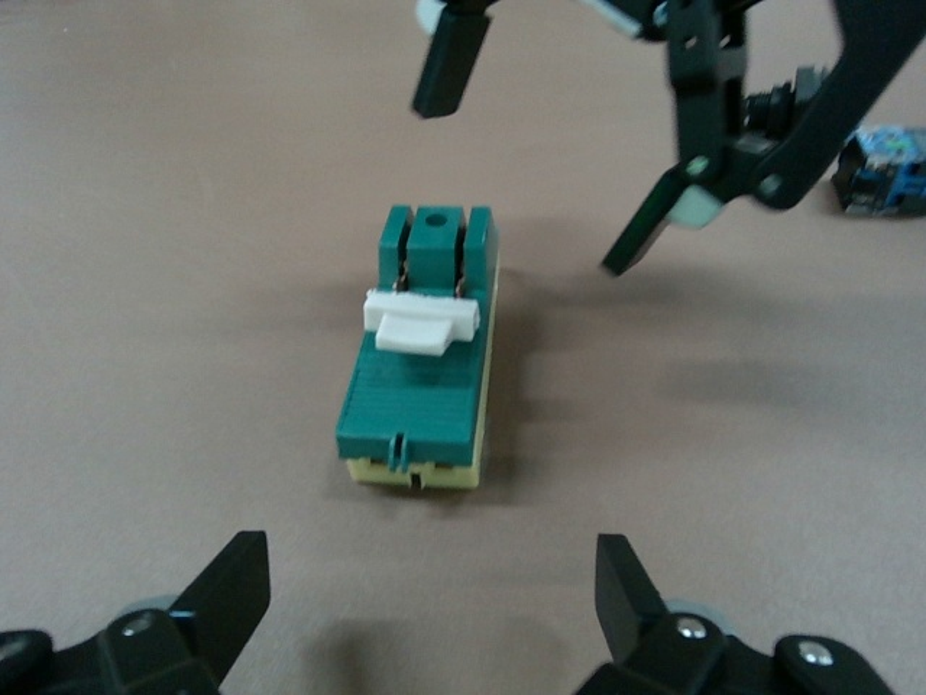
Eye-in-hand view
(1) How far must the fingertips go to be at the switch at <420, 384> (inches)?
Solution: About 2.2 in.
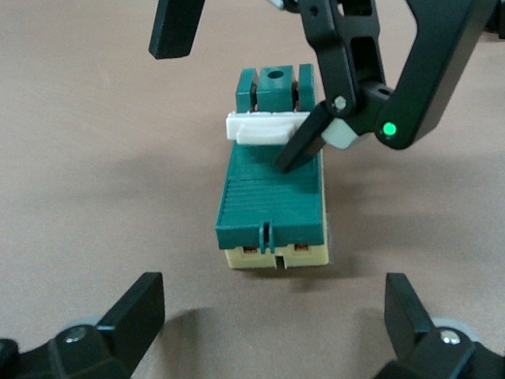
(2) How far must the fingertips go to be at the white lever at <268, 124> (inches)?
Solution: About 3.0 in.
